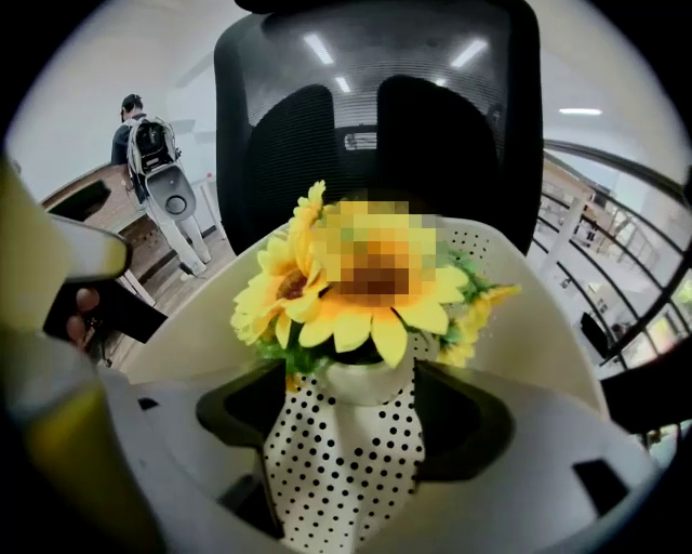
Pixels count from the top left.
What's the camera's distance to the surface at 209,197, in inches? 52.1 in
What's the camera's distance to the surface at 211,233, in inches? 71.7 in
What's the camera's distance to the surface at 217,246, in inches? 58.8 in
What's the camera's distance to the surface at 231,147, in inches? 6.8 in
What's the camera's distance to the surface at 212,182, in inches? 65.1 in
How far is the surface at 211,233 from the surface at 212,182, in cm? 72.0 cm
